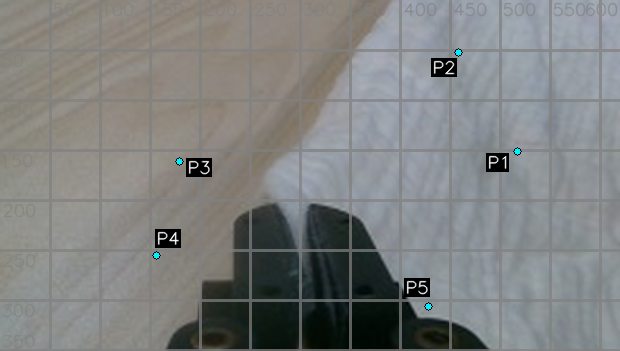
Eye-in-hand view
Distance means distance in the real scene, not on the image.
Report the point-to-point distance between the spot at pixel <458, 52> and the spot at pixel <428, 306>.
Around 0.112 m.
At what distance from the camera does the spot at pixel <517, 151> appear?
Around 0.210 m.
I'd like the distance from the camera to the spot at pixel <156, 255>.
Around 0.136 m.
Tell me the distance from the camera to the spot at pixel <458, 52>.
Around 0.227 m.
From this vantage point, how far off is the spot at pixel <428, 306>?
Around 0.156 m.
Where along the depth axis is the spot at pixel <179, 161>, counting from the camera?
Around 0.155 m.
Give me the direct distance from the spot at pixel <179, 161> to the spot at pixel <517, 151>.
Around 0.124 m.
